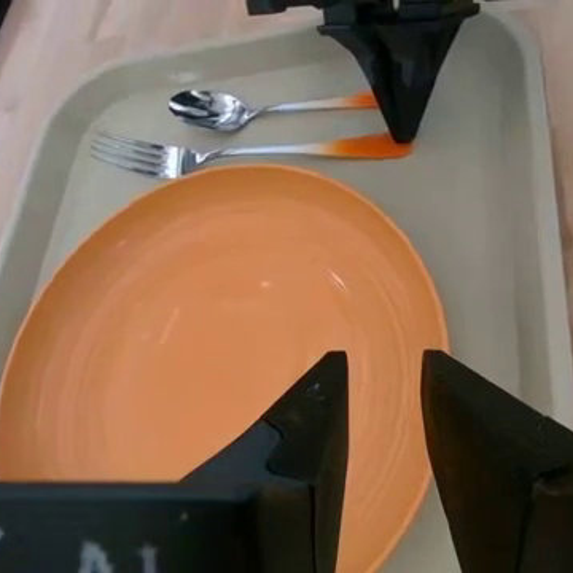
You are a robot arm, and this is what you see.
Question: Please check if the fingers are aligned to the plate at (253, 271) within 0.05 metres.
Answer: nope

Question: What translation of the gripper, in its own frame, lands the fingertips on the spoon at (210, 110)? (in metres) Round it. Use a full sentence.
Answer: Measured from the fingertips in the gripper frame, the spoon at (210, 110) lies 0.10 metres left, 0.05 metres up and 0.29 metres forward.

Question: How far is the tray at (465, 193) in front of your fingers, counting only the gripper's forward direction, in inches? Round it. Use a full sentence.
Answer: Along the gripper's pointing direction, the tray at (465, 193) lies ahead of the fingertips by 8 inches.

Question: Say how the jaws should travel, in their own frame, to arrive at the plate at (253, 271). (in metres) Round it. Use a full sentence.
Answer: In the end effector's own frame, reaching the plate at (253, 271) takes a move of 0.06 metres left, 0.04 metres down and 0.20 metres forward.

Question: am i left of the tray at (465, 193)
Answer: yep

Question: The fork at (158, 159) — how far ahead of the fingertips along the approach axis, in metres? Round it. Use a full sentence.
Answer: The approach depth from the fingertips to the fork at (158, 159) is about 0.29 metres.

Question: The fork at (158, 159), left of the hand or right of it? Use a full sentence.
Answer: To line up with the fork at (158, 159), the gripper must shift left.

